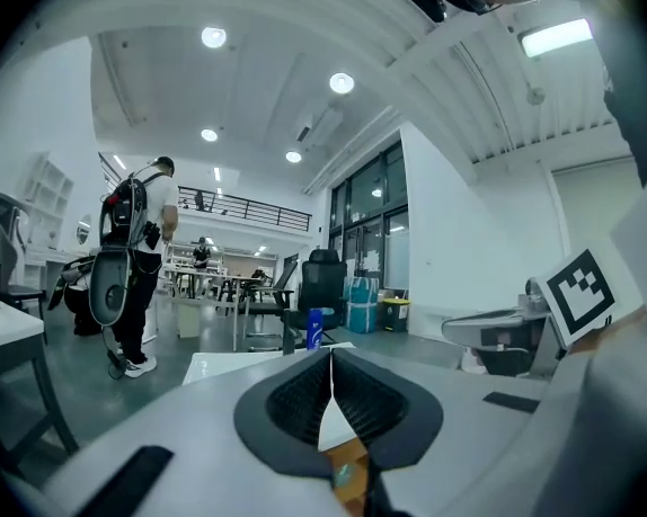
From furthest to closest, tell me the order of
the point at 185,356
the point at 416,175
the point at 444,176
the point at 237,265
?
the point at 237,265, the point at 416,175, the point at 444,176, the point at 185,356

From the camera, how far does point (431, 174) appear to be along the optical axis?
2.629 m

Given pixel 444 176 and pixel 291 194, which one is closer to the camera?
pixel 444 176

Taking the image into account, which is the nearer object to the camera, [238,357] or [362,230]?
[238,357]

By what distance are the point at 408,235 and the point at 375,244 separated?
0.865 meters

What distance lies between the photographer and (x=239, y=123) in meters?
3.972

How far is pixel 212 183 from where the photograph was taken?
4.912 metres

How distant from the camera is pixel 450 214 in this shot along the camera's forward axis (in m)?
2.301

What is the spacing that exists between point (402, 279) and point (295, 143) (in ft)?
16.387

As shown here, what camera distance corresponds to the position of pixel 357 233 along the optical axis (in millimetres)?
4533

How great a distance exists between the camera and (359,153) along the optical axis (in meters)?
4.402

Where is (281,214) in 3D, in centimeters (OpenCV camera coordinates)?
(-152.9, -159.9, 601.4)

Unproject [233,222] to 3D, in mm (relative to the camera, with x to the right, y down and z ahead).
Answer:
(-2791, -1141, 4953)

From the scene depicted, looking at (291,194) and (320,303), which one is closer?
(320,303)

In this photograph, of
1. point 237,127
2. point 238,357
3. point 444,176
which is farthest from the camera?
point 237,127

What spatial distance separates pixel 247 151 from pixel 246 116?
1234mm

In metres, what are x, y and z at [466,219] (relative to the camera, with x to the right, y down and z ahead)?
(2.124, -0.613, 2.078)

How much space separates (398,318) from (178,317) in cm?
295.7

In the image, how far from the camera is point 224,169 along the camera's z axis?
4.949m

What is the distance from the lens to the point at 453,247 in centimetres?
220.8

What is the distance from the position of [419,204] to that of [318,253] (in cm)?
222.0

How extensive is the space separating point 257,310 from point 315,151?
529.9cm

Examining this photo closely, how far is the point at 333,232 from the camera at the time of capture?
18.117 ft
